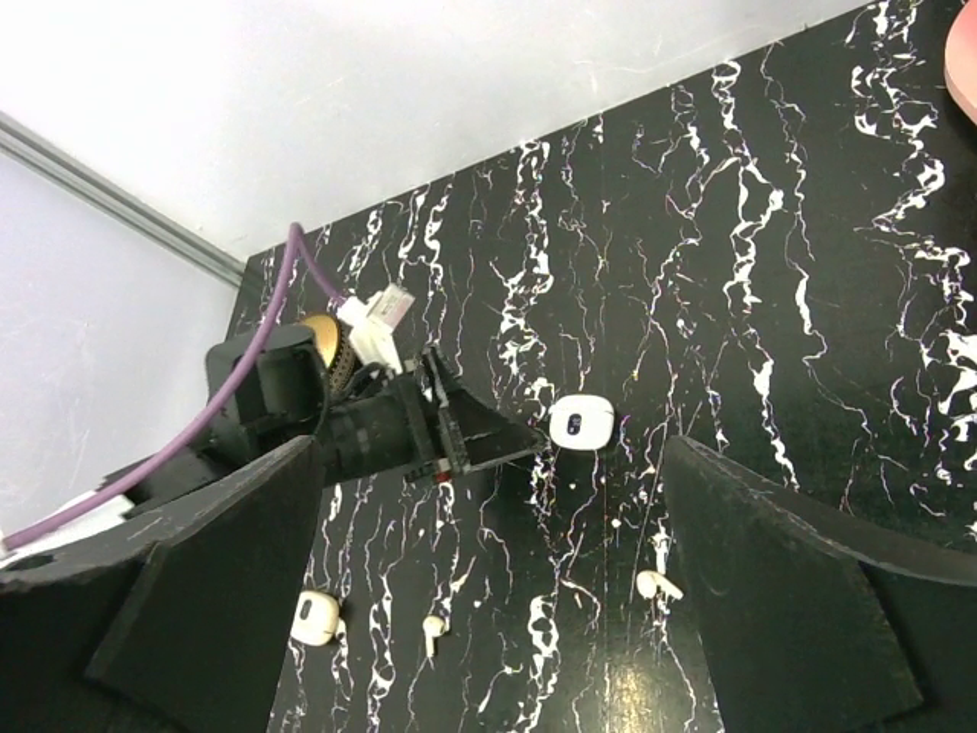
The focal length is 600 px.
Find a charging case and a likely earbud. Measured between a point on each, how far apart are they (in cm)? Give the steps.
Charging case: at (582, 419), depth ≈ 48.7 cm
Likely earbud: at (435, 626), depth ≈ 50.0 cm
Offset in the image plane ≈ 21.3 cm
Depth offset = 50.0 - 48.7 = 1.3 cm
Distance = √(offset in the image plane² + depth offset²) = √(21.3² + 1.3²) = 21.3 cm
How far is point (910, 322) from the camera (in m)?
0.41
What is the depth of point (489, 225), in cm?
67.4
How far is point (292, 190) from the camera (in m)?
0.80
